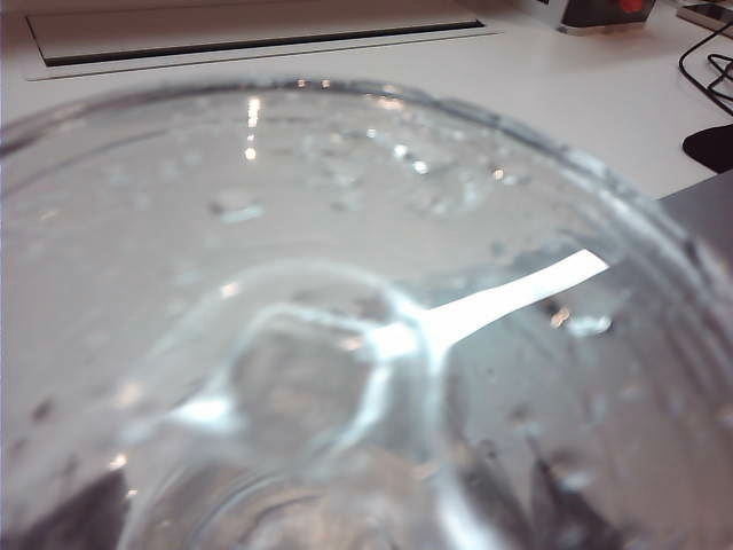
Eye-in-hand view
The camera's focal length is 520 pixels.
Compute the depth of the spot at [560, 203] in camera coordinates. A rough figure will do. Reply in plain English.
Answer:
The spot at [560, 203] lies at roughly 29 cm from the camera.
The spot at [623, 117] or the spot at [403, 434], farther from camera? Reply in plain English.
Answer:
Between the spot at [623, 117] and the spot at [403, 434], the more distant from the lens is the spot at [623, 117].
What's the depth to the spot at [263, 214]? A rough figure will do. Reply in plain English.
Answer:
The camera is separated from the spot at [263, 214] by 25 cm.
If you measured from the camera, would the spot at [533, 178] or the spot at [522, 261] be closer? Reply in plain English.
Answer:
Between the spot at [533, 178] and the spot at [522, 261], the one closer to the camera is the spot at [522, 261].
